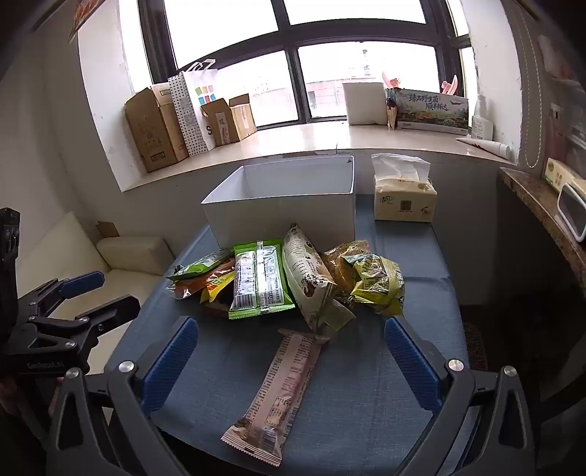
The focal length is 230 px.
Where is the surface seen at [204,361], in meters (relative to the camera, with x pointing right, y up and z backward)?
(-0.122, -0.158, -0.286)

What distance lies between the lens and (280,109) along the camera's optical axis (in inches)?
38.08

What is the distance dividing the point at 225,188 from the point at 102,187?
0.85 meters

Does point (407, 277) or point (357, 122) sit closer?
point (407, 277)

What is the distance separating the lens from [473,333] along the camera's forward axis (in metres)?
0.69

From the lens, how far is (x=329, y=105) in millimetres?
902

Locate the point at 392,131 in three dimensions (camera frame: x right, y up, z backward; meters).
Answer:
(0.347, 0.409, -0.617)

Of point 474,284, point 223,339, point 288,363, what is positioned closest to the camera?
point 288,363

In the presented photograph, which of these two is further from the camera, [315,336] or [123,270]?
[123,270]

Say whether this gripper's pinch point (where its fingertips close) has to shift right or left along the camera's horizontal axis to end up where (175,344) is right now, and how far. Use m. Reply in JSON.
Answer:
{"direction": "left", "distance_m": 0.050}

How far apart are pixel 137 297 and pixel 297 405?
0.91 meters

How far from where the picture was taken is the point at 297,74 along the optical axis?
2.625 feet

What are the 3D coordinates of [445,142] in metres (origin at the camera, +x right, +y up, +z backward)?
(0.463, 0.327, -0.487)

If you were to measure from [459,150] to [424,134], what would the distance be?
0.18 metres

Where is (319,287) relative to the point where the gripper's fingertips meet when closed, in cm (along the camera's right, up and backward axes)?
(3.3, -0.1, -12.0)

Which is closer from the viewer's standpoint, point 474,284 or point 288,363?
point 288,363

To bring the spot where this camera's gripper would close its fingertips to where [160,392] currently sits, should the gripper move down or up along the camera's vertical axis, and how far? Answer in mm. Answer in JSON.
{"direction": "down", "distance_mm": 18}

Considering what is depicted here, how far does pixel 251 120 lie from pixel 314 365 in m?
1.07

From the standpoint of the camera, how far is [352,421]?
0.634 ft

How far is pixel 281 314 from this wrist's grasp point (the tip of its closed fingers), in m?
0.21

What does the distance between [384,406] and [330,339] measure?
4.65 inches

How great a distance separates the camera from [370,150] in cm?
48.5

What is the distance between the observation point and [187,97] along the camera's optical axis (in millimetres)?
698

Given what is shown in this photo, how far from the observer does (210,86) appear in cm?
80.9

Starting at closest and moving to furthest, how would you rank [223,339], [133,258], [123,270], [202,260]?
[223,339]
[202,260]
[133,258]
[123,270]

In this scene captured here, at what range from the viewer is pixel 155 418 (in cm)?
21.3

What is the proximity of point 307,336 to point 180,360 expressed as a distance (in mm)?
229
